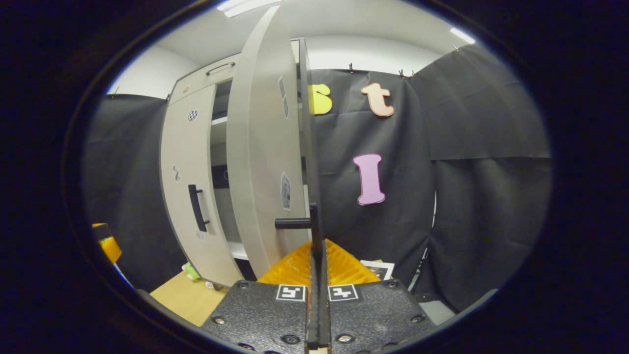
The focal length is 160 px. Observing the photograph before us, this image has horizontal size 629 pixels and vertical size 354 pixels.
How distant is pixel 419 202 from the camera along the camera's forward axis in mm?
840

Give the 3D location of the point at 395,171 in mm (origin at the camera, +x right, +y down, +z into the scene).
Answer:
(473, -63, 848)

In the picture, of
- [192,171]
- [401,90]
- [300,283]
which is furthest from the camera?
[401,90]

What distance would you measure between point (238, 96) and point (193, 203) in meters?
0.377

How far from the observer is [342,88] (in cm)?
84.7

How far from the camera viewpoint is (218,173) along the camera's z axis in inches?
26.60

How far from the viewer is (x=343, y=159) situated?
861 millimetres

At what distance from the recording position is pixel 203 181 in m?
0.341

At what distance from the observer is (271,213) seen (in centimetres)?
11.5

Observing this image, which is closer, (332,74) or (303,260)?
(303,260)

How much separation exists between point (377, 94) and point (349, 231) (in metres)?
0.997

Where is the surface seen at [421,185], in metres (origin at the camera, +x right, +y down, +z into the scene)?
(0.659, 0.031, 0.829)

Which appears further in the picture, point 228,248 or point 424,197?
point 424,197

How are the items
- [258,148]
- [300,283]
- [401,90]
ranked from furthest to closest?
[401,90]
[258,148]
[300,283]

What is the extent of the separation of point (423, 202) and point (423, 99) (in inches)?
30.87

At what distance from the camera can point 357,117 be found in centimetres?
84.1

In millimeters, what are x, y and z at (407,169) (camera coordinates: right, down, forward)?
(553, -74, 837)

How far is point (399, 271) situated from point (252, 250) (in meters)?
1.342

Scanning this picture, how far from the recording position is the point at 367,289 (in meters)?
0.060

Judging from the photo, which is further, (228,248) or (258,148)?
(228,248)

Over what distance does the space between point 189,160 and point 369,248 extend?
1.054m

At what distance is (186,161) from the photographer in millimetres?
335

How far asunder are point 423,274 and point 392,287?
1496mm
